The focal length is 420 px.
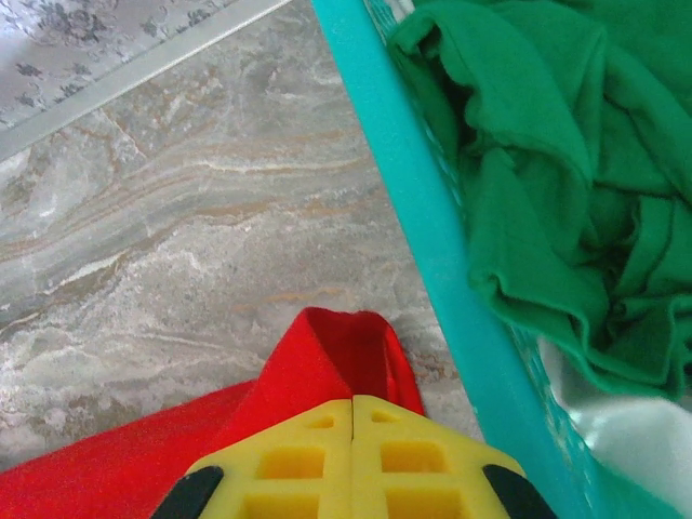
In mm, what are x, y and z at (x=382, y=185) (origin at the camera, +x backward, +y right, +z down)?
(-220, 18, -39)

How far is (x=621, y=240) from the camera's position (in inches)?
6.40

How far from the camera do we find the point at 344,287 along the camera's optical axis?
21.8 cm

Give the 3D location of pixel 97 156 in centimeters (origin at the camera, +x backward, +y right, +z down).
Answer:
(-28.2, -16.8, -7.0)

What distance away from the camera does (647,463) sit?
151 mm

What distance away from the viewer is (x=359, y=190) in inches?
8.79

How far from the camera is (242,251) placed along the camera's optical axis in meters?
0.238

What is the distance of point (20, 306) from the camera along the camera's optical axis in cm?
28.2

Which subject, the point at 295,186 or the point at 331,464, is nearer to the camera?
the point at 331,464

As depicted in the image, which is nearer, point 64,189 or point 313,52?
point 313,52

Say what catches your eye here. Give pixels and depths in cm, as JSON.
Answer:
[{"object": "crumpled green t-shirt", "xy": [541, 162], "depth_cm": 14.3}]

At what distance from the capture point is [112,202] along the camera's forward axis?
10.69 inches

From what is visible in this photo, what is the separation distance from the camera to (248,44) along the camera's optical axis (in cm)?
25.8

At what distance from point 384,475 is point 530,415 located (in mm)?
56

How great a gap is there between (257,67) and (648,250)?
0.731ft

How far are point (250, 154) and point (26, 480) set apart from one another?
230mm

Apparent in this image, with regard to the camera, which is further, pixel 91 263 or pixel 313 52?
pixel 91 263

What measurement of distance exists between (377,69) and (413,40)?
0.052ft
